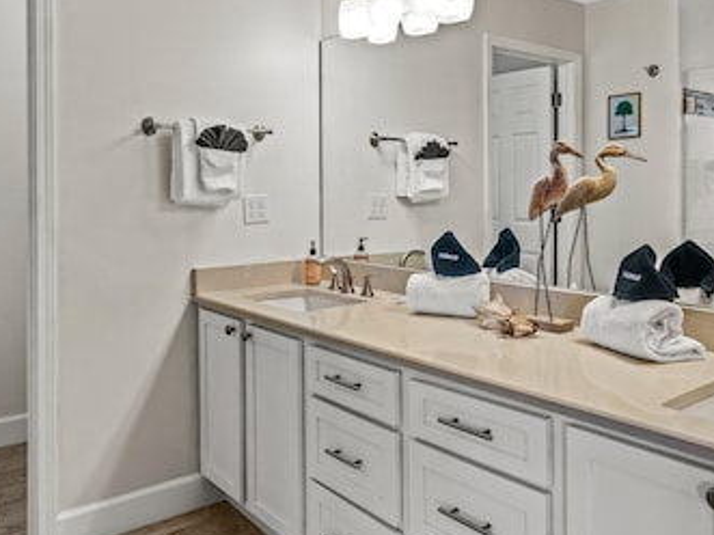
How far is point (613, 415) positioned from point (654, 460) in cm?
10

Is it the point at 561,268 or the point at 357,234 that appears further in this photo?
the point at 357,234

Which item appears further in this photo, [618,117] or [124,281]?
[124,281]

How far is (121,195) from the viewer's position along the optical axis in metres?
2.51

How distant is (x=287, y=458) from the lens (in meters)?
2.22

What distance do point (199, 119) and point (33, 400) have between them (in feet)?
3.72

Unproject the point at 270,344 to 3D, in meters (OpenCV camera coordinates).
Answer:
(-0.27, 0.24, 2.26)

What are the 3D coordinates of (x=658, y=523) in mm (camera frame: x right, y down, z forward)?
(525, 439, 1228)

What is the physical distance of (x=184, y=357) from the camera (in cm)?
275

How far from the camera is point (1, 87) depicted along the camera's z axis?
3.39m

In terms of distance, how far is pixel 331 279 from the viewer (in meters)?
2.90

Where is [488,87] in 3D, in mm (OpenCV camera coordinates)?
(440, -601, 2239)

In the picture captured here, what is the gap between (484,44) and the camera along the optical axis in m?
2.25

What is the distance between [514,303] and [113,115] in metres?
1.54

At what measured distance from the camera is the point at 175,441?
276 cm

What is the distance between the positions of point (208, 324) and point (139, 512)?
72 cm

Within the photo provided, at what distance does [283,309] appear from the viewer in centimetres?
247

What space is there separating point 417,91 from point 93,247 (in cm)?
129

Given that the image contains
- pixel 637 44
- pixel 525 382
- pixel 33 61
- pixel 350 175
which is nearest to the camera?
pixel 525 382

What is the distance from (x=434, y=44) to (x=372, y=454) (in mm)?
1435

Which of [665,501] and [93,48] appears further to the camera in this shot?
[93,48]

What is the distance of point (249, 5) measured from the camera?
2.75 meters

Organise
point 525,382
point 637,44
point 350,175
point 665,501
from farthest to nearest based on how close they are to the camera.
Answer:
point 350,175 → point 637,44 → point 525,382 → point 665,501
